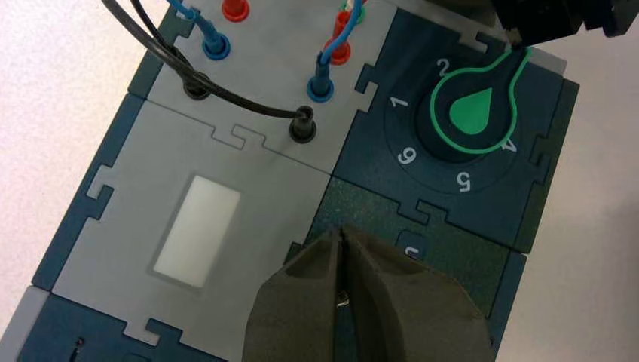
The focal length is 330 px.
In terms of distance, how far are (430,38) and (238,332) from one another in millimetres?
179

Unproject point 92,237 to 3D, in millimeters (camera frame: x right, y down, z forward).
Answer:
(-106, 26, 151)

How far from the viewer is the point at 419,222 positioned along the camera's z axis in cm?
16.4

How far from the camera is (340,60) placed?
0.168 metres

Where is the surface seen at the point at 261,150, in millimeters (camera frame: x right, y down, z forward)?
(-29, -16, 162)

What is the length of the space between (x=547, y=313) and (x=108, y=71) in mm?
386

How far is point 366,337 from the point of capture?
10.6cm

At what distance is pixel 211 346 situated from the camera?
0.150 metres

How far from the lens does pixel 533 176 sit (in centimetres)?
17.0

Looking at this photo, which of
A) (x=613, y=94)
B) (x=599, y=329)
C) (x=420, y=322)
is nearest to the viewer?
(x=420, y=322)

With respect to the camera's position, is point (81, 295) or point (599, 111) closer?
point (81, 295)

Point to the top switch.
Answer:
(342,304)

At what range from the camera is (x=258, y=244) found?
0.516 ft

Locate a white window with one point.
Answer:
(197, 230)

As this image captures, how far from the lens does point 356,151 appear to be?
0.543 ft

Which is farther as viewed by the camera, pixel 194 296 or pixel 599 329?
pixel 599 329

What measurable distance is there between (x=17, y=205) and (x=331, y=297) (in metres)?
0.269

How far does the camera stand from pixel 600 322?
0.829ft

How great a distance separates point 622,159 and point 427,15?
0.227 metres
